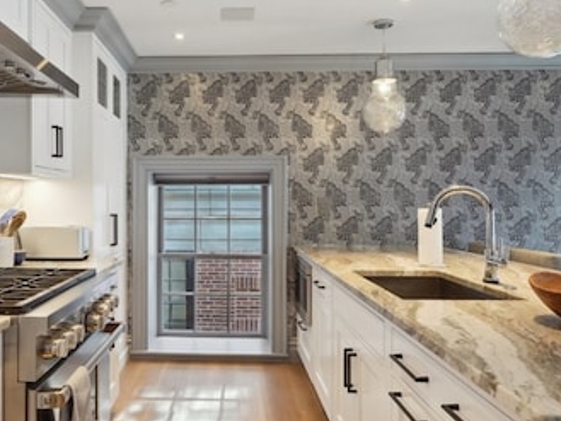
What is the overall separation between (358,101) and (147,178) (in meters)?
1.93

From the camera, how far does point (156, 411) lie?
3250 millimetres

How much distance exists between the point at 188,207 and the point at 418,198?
2.02 metres

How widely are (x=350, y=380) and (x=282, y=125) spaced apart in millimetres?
2728

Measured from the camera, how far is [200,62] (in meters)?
4.47

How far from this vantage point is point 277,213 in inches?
180

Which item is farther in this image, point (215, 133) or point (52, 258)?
point (215, 133)

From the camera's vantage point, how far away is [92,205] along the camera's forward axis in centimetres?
325

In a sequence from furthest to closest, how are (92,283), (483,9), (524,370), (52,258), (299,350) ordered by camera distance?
1. (299,350)
2. (483,9)
3. (52,258)
4. (92,283)
5. (524,370)

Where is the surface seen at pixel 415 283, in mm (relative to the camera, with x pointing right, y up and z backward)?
(664, -372, -2787)

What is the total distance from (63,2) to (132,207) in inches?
72.8

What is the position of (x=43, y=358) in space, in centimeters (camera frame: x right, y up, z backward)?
(-73, -45, -154)

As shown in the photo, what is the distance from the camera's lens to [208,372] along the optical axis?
4.10 metres

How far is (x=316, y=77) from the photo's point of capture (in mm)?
4643

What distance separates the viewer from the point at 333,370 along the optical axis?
287 cm

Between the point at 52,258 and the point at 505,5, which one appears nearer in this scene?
the point at 505,5

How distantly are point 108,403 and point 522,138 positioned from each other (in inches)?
160

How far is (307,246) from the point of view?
4552 millimetres

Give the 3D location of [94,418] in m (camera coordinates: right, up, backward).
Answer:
(-0.80, -0.89, -2.17)

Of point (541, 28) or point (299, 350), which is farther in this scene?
point (299, 350)

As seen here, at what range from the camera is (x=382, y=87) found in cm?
379

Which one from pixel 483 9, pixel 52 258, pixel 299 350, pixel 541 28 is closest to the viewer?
pixel 541 28

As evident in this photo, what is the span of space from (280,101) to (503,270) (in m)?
2.47
